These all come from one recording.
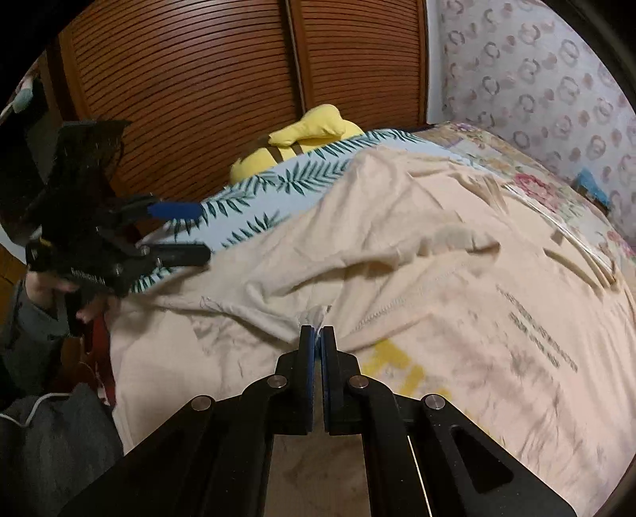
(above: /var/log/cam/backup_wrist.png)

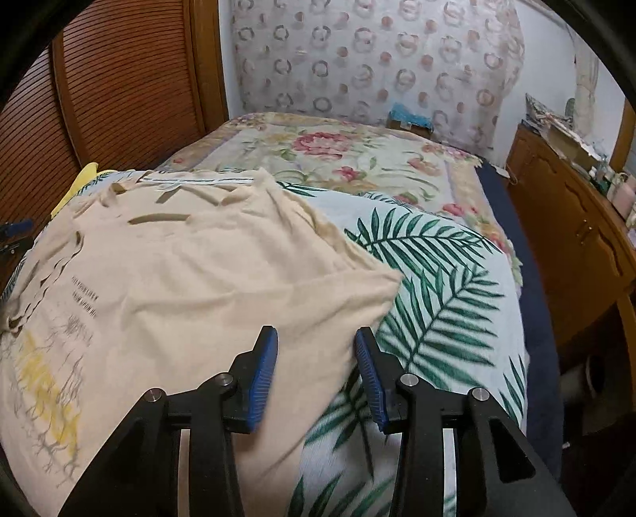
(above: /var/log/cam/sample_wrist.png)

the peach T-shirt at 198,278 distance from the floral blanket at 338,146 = 88.9 cm
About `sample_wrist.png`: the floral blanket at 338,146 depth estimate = 87.9 cm
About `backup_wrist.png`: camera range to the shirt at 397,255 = 16.7 cm
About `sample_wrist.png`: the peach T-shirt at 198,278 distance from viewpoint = 15.2 cm
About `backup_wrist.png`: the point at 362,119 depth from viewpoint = 82.2 cm
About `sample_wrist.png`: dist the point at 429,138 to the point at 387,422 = 165.4 cm
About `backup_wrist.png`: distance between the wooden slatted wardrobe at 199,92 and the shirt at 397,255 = 68.4 cm
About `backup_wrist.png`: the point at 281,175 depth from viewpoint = 27.8 cm
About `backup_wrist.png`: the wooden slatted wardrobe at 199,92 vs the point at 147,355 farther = the wooden slatted wardrobe at 199,92
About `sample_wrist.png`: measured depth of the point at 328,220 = 17.9 cm
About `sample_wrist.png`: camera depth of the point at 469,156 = 94.3 cm
